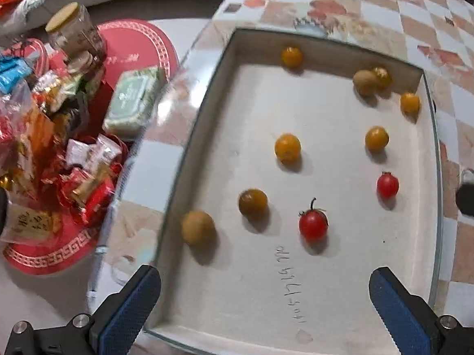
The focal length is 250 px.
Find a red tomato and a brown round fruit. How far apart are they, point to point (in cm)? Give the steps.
Red tomato: at (386, 184), depth ≈ 19.0 cm
Brown round fruit: at (198, 228), depth ≈ 17.8 cm
Offset in the image plane ≈ 15.2 cm
Depth offset = 19.0 - 17.8 = 1.2 cm
Straight-line distance = √(offset in the image plane² + depth offset²) = √(15.2² + 1.2²) = 15.2 cm
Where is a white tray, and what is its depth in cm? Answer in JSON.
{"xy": [225, 307], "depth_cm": 18.2}
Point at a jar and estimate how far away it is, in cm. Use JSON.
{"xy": [81, 37], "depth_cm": 41.6}
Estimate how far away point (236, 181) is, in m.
0.208
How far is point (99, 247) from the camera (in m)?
0.206
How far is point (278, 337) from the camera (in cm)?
17.5
